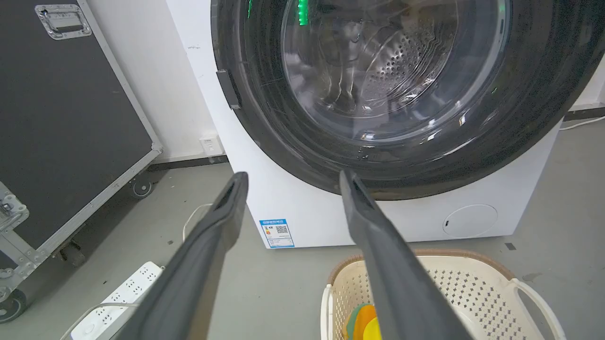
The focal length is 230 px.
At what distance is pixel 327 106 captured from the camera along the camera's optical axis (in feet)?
1.395

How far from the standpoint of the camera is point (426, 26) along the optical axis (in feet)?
1.164

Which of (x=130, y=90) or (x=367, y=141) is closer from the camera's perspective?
(x=367, y=141)

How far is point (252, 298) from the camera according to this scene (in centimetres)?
55.3

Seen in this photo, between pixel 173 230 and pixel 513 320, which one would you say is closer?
pixel 513 320

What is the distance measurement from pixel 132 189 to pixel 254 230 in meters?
0.671

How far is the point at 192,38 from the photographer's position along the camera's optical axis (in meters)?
0.352

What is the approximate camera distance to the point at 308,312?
50.0cm

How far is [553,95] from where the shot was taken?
0.294 metres

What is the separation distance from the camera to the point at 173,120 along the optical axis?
3.511 feet

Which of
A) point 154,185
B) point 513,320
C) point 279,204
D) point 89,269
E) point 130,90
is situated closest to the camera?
point 513,320

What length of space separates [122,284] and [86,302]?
0.342ft

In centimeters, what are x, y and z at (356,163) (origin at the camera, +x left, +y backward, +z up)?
(-9.9, -40.9, 0.0)

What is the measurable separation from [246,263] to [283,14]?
60.2cm

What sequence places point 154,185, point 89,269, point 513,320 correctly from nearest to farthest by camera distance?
1. point 513,320
2. point 89,269
3. point 154,185

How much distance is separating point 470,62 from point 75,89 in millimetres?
1105

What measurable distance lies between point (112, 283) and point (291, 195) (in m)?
0.655

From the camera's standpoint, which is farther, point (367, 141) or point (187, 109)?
point (187, 109)

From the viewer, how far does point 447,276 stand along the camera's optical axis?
412 mm

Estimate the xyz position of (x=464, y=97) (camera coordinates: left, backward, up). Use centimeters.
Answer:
(-26.9, -36.7, 10.6)

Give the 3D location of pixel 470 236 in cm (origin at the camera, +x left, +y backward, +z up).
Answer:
(-40.3, -53.1, -17.4)

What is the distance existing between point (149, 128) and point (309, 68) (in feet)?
3.162

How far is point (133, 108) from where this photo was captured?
3.181ft
